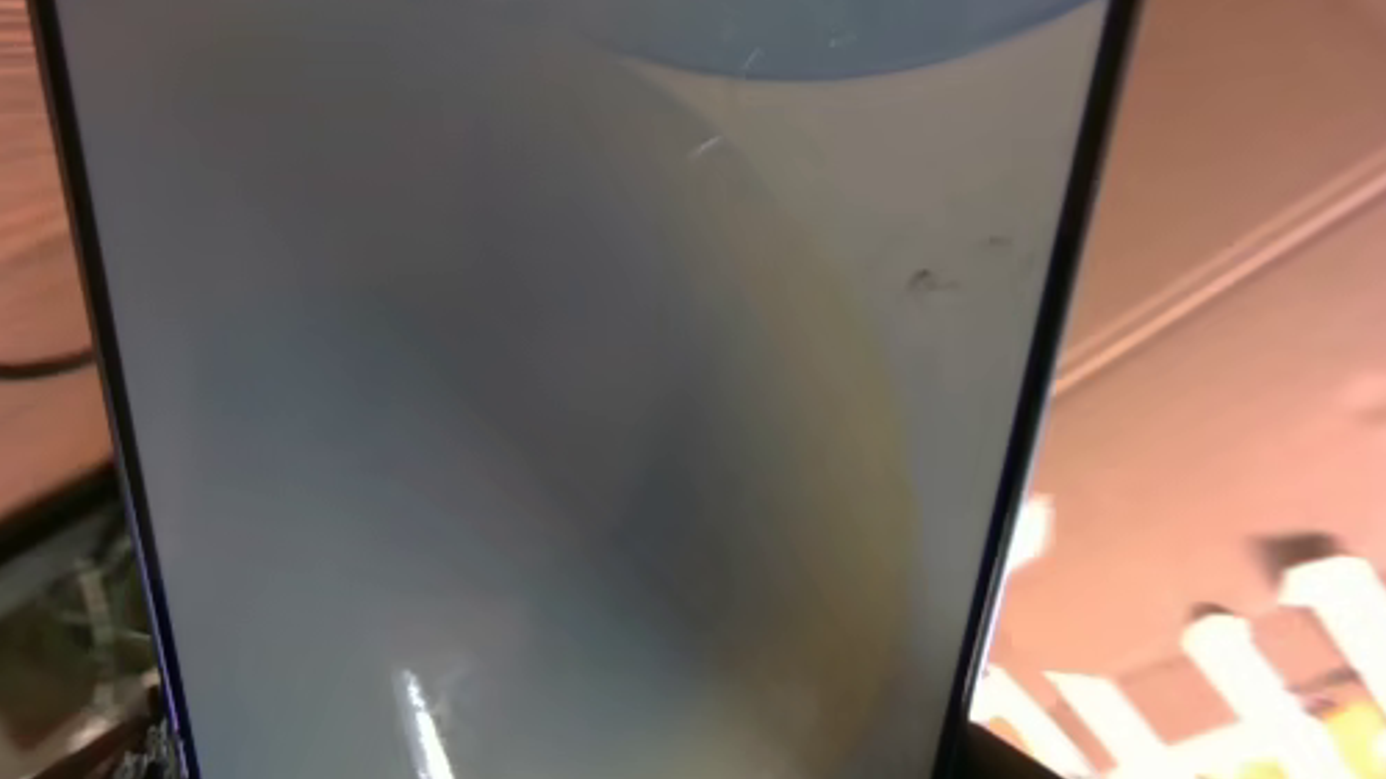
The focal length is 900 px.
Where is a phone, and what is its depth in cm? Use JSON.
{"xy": [583, 217], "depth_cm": 6.6}
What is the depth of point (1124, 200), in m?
0.76
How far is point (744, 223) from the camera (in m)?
0.07
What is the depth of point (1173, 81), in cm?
71.4
